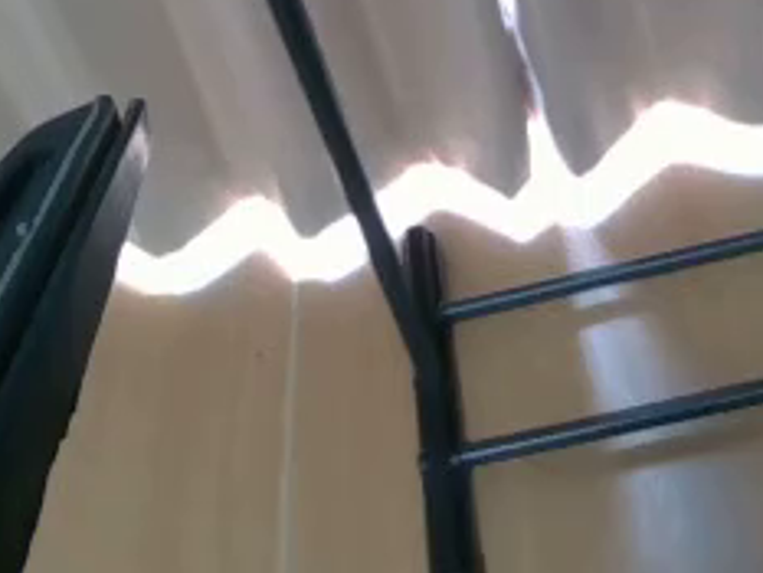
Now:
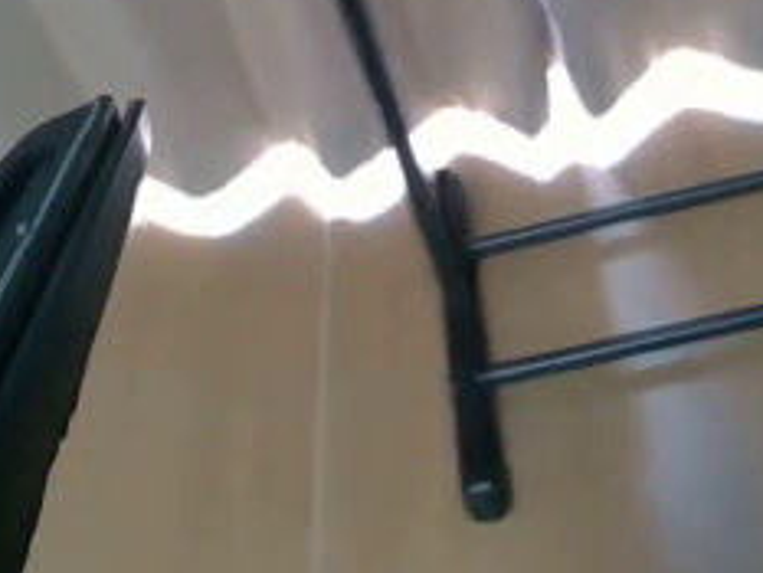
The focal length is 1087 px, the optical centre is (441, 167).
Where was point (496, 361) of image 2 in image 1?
[471, 440]
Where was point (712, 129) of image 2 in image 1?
[701, 186]
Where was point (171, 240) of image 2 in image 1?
[134, 299]
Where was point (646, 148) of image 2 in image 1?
[632, 208]
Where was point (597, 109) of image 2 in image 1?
[580, 166]
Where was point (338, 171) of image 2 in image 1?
[307, 229]
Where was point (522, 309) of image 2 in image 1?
[499, 381]
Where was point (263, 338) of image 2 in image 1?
[227, 407]
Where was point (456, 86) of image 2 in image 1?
[430, 139]
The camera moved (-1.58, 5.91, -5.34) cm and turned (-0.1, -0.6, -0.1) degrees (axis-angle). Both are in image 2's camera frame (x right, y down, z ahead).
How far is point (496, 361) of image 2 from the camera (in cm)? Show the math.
Same point in image 1: (471, 440)
Lens distortion: small
Without the rotation = (471, 440) rotated by (0.1, 0.6, 0.1) degrees = (482, 438)
Disparity in y = 438 - 361 = 77 px
Pixels from centre = 438 - 167 = 271 px
Depth = (focal length * move down - pixels from centre * move ahead) / disparity = (1087 * 5.91 - 271 * (-5.34)) / 77 = (6424.17 - (-1447.14)) / 77 = 7871.31 / 77 = 102.2 cm
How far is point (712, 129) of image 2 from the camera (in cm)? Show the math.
Same point in image 1: (701, 186)
Lens distortion: small
Without the rotation = (701, 186) rotated by (0.1, 0.6, 0.1) degrees = (713, 185)
Disparity in y = 185 - 129 = 56 px
Pixels from centre = 185 - 167 = 18 px
Depth = (focal length * move down - pixels from centre * move ahead) / disparity = (1087 * 5.91 - 18 * (-5.34)) / 56 = (6424.17 - (-96.12)) / 56 = 6520.29 / 56 = 116.4 cm
